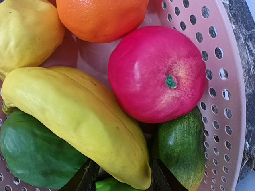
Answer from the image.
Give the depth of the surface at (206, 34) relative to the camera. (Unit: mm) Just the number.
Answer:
78
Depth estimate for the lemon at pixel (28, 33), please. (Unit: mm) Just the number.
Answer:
68
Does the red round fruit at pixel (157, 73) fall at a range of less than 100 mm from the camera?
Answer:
yes
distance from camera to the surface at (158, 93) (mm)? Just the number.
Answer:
75
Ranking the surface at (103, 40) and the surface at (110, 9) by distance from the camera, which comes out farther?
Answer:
surface at (103, 40)
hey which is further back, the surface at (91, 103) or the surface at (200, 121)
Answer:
surface at (200, 121)
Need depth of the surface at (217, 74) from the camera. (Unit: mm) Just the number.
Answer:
81
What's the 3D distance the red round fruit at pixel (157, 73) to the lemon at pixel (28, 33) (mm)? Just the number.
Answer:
86
